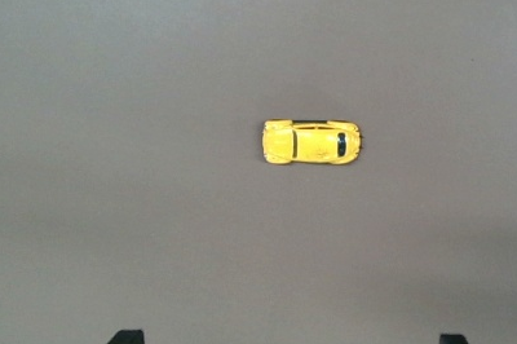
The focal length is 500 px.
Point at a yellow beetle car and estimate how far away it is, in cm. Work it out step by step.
Location: (290, 141)
Endpoints: (263, 142), (359, 142)
Apparent size = 359 − 263 = 96 px
True size ≈ 10.4 cm
Depth = focal length × true size ÷ apparent size = 500 × 10.4 ÷ 96 = 54.2 cm
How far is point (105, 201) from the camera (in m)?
0.585
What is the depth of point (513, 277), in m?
0.579
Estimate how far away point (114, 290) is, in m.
0.606
